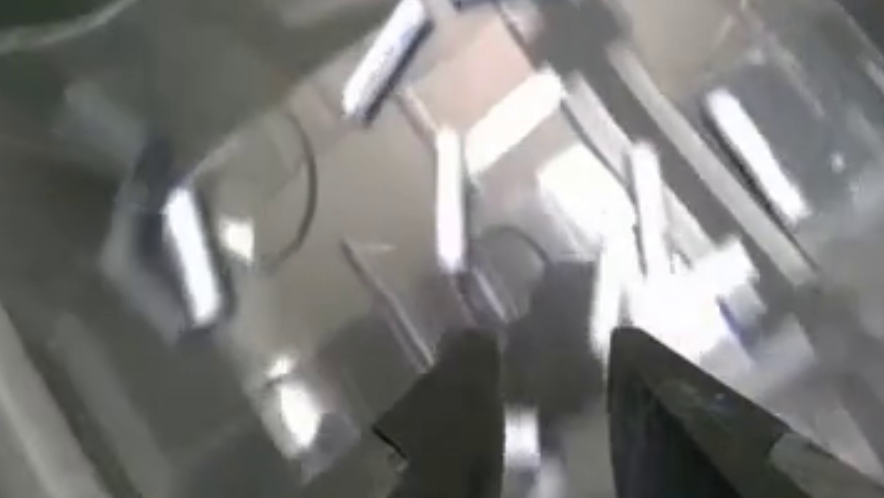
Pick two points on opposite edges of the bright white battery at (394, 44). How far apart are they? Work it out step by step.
Actual size ≈ 4.4 cm
Endpoints: (347, 118), (422, 1)
Size in the image = √((422 - 347)² + (118 - 1)²) = 139 px
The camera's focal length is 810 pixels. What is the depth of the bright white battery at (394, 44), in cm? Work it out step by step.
Depth = focal length · actual size / size in the image = 810 · 4.4 / 139 = 25.6 cm
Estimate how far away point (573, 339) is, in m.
0.246
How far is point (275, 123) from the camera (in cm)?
26.9
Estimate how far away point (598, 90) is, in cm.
25.4
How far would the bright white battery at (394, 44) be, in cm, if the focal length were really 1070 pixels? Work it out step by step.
Depth = focal length · actual size / size in the image = 1070 · 4.4 / 139 = 33.9 cm
